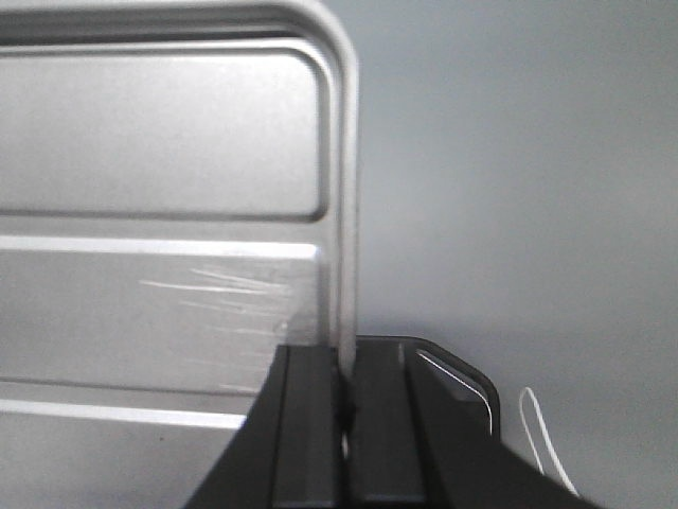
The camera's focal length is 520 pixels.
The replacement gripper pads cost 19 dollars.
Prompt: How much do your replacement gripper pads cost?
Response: They cost 19 dollars.

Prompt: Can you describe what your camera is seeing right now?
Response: A silvery, metallic-looking object with a raised rim and rounded corner fills the left side, next to a plain grey surface on the right. Dark gripper fingers reach in from the bottom, with a dark rounded object partly hidden behind them. A thin, pale, looped strand lies near the bottom right.

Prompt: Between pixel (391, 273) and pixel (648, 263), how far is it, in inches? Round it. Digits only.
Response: 20

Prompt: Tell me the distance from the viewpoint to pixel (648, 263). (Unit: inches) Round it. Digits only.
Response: 40

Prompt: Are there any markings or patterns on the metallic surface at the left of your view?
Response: Yes, it has bright horizontal bands and some thin, pale streaks across it.

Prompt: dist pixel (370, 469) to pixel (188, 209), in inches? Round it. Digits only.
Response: 3

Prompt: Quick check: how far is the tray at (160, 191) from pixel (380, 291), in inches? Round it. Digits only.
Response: 36

